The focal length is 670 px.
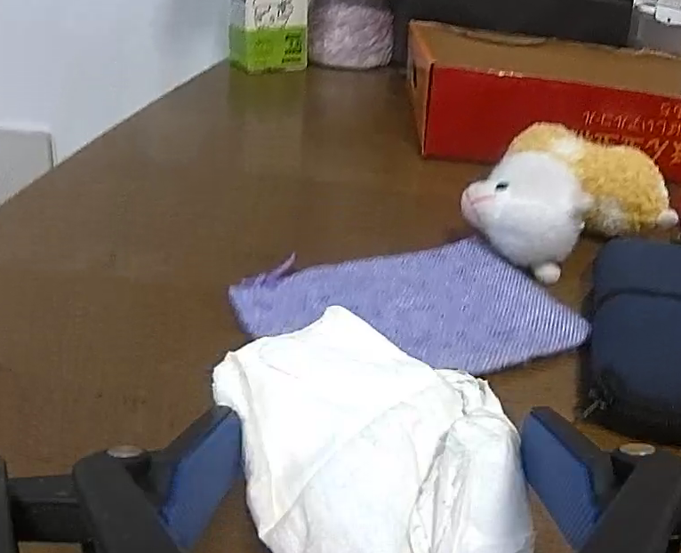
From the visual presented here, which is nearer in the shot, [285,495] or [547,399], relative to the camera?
[285,495]

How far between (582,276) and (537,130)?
0.311 ft

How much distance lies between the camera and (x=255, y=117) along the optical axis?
0.562 meters

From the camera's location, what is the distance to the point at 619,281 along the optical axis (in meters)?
0.285

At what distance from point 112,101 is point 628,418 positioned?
0.906 metres

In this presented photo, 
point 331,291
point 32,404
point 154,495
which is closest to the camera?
point 154,495

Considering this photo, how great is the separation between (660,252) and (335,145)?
0.899 feet

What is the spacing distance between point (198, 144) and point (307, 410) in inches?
14.98

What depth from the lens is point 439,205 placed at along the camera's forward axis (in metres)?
0.411

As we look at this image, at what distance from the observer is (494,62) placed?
2.152 feet

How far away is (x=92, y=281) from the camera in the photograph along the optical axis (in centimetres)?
31.6

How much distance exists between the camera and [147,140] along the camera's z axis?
503 mm

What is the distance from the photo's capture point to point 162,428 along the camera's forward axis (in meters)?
0.230

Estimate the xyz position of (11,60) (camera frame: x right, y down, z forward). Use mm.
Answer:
(-537, -341, 938)

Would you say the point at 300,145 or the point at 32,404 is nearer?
the point at 32,404

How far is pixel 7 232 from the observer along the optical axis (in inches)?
14.09

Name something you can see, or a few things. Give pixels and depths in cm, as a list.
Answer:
- crumpled white tissue wad [377,466]: 13.7 cm

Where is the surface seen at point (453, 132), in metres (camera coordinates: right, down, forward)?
(0.082, -0.105, 0.472)
